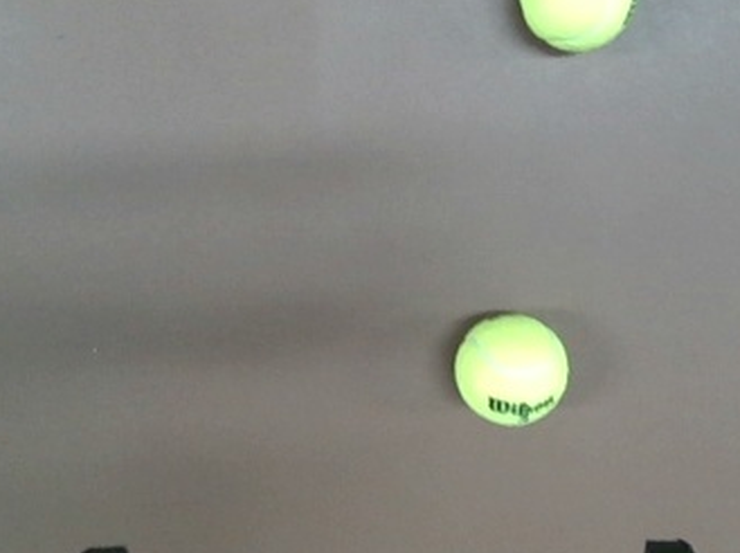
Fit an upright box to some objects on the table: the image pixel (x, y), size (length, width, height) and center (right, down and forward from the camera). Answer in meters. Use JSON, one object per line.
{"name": "yellow tennis ball", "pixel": [511, 369], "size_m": [0.063, 0.061, 0.059], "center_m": [0.086, 0.051, 0.536]}

